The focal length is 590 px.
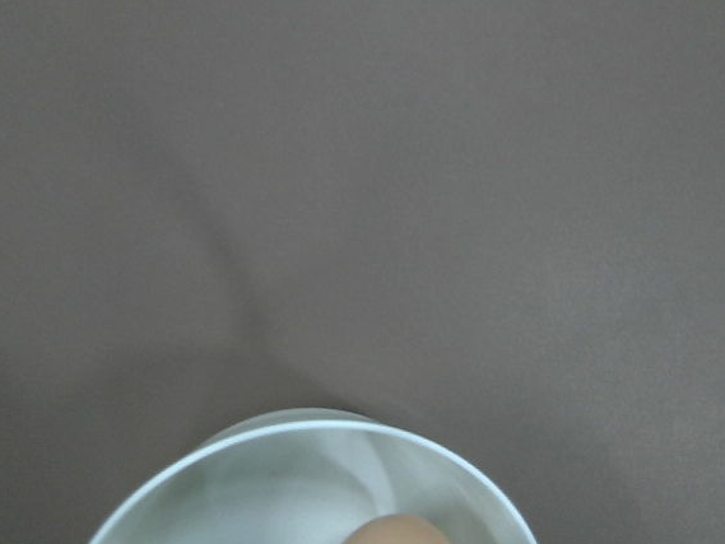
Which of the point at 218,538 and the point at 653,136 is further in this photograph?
the point at 653,136

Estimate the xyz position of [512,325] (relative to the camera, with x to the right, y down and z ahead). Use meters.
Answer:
(0.048, 0.017, 0.190)

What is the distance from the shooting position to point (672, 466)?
204mm

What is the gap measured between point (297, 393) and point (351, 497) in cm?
3.6

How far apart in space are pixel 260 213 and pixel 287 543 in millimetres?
100

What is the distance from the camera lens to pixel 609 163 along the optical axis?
191mm

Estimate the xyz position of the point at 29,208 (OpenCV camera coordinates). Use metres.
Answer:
(-0.093, -0.018, 0.164)

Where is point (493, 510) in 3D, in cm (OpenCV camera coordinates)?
(3.8, 6.9, 17.0)

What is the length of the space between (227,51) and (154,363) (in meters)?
0.093

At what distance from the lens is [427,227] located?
0.601 feet

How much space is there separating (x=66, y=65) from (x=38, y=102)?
13 mm

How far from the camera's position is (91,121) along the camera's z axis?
16.5cm

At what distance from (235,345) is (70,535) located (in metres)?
0.075

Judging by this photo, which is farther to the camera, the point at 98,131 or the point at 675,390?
the point at 675,390

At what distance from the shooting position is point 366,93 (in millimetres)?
177

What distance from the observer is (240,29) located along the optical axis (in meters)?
0.169

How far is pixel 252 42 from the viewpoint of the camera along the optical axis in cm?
17.0

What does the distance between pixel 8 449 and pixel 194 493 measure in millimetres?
55

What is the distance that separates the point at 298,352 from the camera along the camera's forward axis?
0.180 metres

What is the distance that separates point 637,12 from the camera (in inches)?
7.43

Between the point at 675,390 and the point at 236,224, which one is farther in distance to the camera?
the point at 675,390
